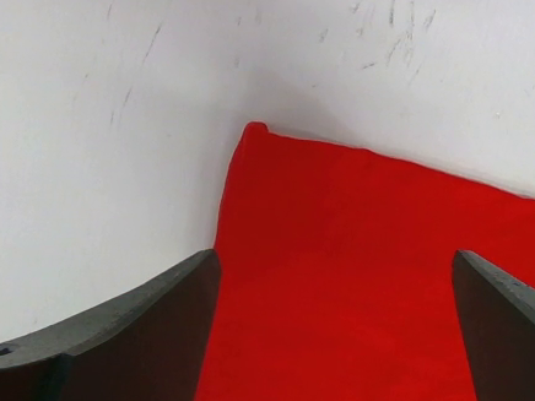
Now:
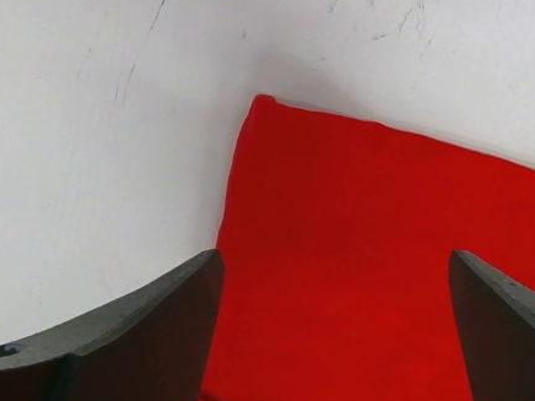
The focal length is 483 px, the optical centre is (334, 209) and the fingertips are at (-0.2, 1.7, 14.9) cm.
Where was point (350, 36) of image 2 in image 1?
[340, 64]
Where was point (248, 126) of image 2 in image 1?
[240, 150]
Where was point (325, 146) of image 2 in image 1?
[316, 172]
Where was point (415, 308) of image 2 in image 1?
[403, 326]
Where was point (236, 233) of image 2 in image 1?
[228, 247]
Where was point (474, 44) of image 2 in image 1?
[461, 74]
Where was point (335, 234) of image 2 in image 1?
[325, 253]
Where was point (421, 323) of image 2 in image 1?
[409, 341]
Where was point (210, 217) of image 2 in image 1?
[204, 228]
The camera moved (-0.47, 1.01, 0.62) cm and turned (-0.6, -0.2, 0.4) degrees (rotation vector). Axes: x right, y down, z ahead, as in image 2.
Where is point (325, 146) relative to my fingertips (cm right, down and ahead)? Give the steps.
In image 1: (316, 172)
Lens distortion: small
Without the rotation = (316, 172) rotated by (0.6, 0.2, -0.4) degrees = (317, 167)
Shift in y = 167 - 146 = 21 px
Pixels from centre = 167 - 209 = -42 px
Depth = (focal length * move down - pixels from centre * move ahead) / shift = (483 * 1.01 - (-42) * 0.62) / 21 = (487.83 - (-26.04)) / 21 = 513.87 / 21 = 24.5 cm
Right of the camera = (x - centre x) * depth / focal length = (325 - 334) * 24.5 / 483 = -0.5 cm
Down from the camera = (y - centre y) * depth / focal length = (146 - 209) * 24.5 / 483 = -3.2 cm
From the fingertips = (right, down, depth) - fingertips = (-0.5, -3.2, 24.5) - (-0.2, 1.7, 14.9) = (-0.3, -4.9, 9.6) cm
Would closing now pinch that exact spot? no
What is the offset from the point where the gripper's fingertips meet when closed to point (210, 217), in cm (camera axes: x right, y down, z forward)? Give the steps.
In image 1: (204, 228)
Lens distortion: small
Without the rotation = (204, 228) rotated by (0.6, 0.2, -0.4) degrees = (206, 224)
Shift in y = 224 - 217 = 7 px, too small to triangulate
Depth by eye ≈ 26.2 cm
Right of the camera = (x - centre x) * depth / focal length = (210 - 334) * 26.2 / 483 = -6.7 cm
Down from the camera = (y - centre y) * depth / focal length = (217 - 209) * 26.2 / 483 = 0.4 cm
From the fingertips = (right, down, depth) - fingertips = (-6.7, 0.4, 26.2) - (-0.2, 1.7, 14.9) = (-6.5, -1.3, 11.3) cm
Would closing now pinch that exact spot? no
